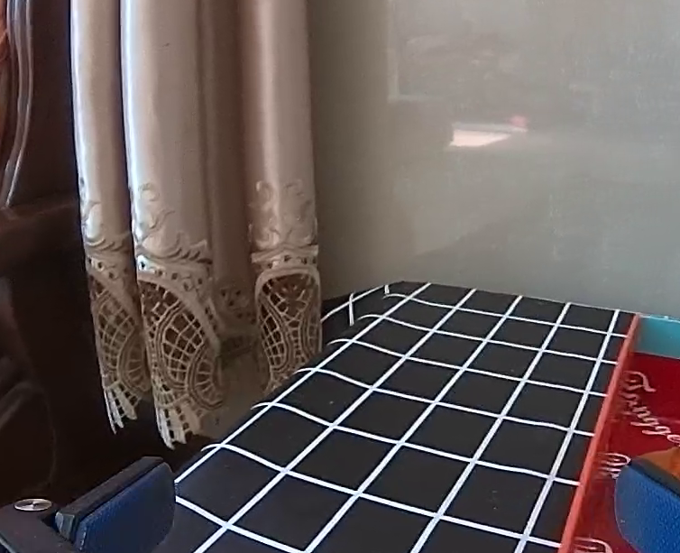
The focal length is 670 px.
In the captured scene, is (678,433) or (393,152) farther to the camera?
(393,152)

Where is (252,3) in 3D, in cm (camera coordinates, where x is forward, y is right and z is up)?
(52.6, -7.6, 22.7)

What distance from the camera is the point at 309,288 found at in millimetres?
602

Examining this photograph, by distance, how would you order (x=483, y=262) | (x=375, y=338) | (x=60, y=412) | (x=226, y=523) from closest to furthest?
(x=226, y=523) → (x=375, y=338) → (x=483, y=262) → (x=60, y=412)

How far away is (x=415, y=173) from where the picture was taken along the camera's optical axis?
0.595m

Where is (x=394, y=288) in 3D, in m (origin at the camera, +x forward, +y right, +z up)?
(0.560, 0.045, -0.010)

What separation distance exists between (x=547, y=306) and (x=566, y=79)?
18.5 cm

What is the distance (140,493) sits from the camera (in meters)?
0.117

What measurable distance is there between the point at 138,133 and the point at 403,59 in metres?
0.236

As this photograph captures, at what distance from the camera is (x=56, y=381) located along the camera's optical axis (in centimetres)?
63.5

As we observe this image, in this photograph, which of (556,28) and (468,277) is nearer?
(556,28)

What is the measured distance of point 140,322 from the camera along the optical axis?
575 mm

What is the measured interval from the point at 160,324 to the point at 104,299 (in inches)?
2.35

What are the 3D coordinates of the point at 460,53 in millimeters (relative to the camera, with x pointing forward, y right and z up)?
(545, 99, 190)

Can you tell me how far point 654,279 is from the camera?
0.514m

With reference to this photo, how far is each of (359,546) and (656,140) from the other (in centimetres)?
39.8

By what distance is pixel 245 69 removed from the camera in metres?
0.549

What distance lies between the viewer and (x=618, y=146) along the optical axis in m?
0.503

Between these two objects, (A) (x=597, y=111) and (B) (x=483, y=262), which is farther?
(B) (x=483, y=262)

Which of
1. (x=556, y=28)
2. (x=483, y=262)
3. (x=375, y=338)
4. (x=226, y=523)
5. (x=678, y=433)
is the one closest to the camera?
(x=226, y=523)

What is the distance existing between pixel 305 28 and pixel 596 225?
0.965 ft

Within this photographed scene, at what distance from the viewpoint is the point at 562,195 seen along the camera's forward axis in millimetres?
536

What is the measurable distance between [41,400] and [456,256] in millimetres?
434
